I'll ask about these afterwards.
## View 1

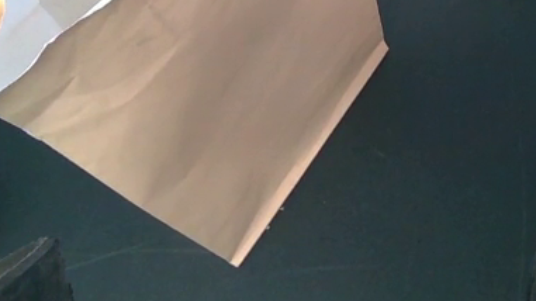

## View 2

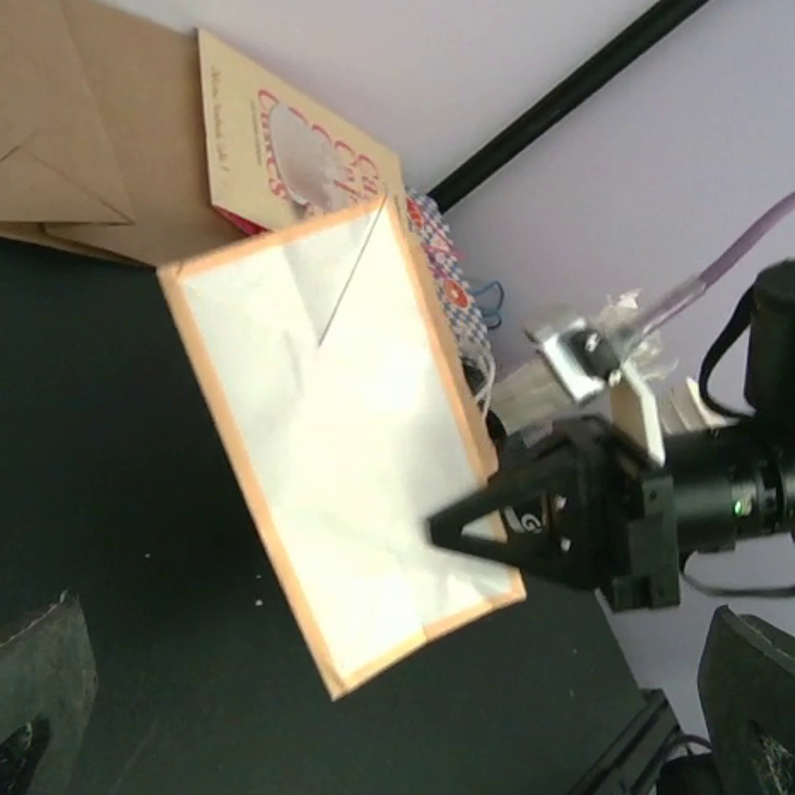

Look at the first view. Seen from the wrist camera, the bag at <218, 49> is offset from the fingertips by 0.036 m left.
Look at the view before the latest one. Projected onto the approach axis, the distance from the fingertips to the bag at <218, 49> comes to 0.169 m.
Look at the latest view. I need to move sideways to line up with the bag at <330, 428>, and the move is 0.032 m left.
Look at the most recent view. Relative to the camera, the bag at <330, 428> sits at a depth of 0.307 m.
